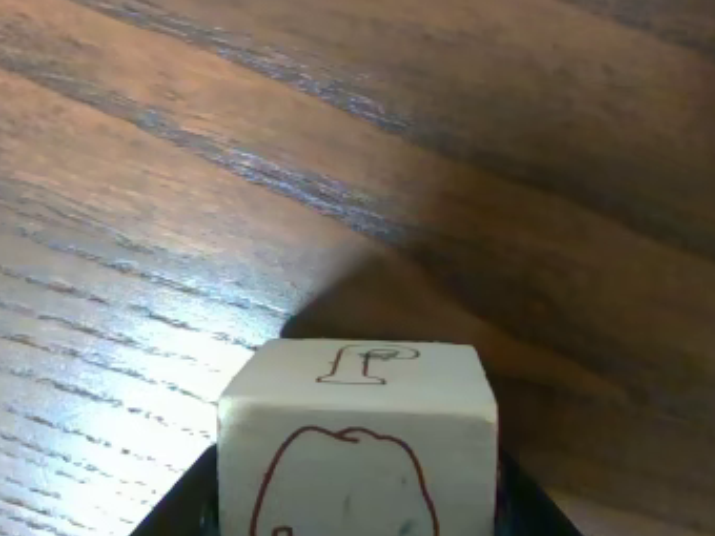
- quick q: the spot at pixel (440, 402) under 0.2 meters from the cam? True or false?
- true
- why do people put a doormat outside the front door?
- So people can wipe dirt off their shoes before coming in.
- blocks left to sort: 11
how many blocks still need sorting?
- There are 11 blocks left to sort.
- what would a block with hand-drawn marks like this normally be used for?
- It's normally used as a toy for stacking or learning.
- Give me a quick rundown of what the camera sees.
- A whitish block with reddish-brown outlines drawn on its faces sits at the bottom of the view, between dark gripper parts, with a dark wood-grain surface behind it.
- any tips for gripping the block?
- Grip opposite flat sides, gently
